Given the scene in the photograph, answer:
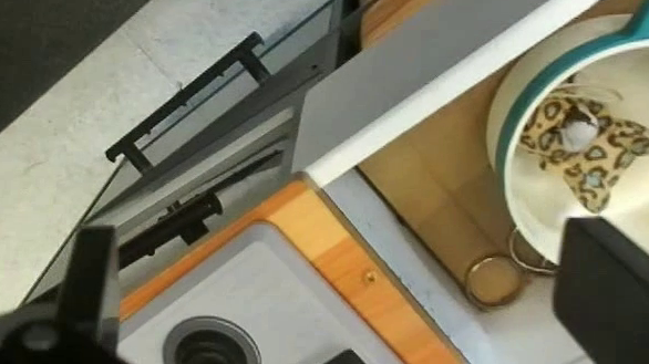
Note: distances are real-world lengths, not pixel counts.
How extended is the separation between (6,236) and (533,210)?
83.9 centimetres

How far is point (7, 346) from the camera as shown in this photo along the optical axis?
0.106 m

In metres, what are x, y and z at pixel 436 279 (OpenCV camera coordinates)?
(0.062, 0.055, 0.476)

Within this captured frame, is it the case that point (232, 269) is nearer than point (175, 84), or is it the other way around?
point (232, 269)

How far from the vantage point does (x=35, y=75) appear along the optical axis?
0.208 m

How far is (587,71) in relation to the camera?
1.418ft

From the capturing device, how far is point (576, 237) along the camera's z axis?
163 millimetres

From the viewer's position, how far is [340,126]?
1.419ft

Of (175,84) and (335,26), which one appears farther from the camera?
(175,84)

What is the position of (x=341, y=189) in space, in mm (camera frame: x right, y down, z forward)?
(8, 4, 428)

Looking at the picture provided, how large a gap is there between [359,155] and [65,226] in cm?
76.5

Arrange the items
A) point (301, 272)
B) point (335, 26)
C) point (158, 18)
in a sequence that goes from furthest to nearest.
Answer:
point (158, 18), point (335, 26), point (301, 272)

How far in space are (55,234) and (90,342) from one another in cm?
102.3

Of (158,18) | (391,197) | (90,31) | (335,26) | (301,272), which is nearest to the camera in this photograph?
(90,31)

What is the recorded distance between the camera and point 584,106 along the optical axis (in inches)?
17.74

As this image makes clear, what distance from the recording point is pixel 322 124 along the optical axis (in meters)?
0.457

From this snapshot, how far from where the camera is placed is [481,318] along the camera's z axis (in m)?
0.497

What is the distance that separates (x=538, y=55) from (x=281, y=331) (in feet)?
0.626

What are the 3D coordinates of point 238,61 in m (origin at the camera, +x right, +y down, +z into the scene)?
(-0.086, -0.120, 0.796)

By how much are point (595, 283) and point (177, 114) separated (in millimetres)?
745

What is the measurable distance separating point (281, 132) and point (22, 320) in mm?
409

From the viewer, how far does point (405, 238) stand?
1.554 ft
